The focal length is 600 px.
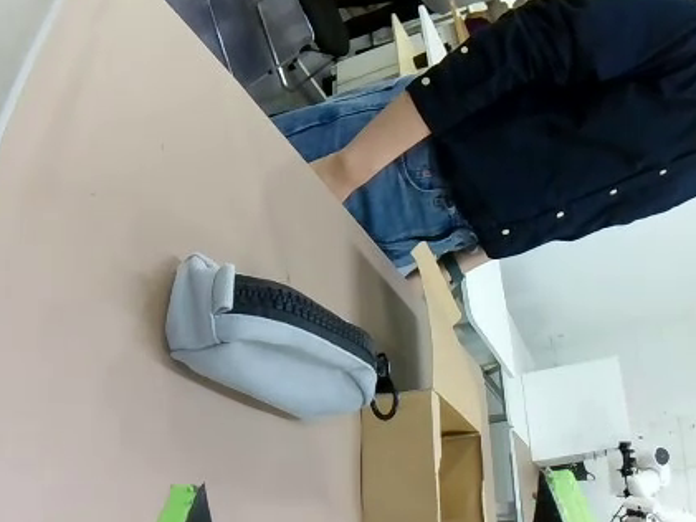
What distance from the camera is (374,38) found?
2887 mm

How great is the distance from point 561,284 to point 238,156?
293.0 centimetres

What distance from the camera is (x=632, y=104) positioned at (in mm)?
748

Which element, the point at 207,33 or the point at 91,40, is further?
the point at 207,33

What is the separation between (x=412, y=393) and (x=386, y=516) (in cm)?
13.7

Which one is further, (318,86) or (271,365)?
(318,86)

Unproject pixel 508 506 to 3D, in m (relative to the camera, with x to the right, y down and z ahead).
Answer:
(0.582, 0.869, 1.967)

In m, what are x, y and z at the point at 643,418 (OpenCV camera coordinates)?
(1.756, 0.900, 3.153)

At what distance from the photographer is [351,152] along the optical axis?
2.662 ft

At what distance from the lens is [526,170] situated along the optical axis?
0.828 metres

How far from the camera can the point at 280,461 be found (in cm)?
48.5

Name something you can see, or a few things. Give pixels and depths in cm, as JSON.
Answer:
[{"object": "pouch", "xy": [271, 347], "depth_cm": 40.1}, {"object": "box", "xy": [419, 479], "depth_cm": 59.4}]

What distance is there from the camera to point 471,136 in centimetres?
83.3

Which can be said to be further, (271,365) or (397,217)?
(397,217)

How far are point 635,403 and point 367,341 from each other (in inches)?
130.43

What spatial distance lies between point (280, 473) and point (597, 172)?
2.000 ft

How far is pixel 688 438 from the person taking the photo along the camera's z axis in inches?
117.02

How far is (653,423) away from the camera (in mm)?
3107
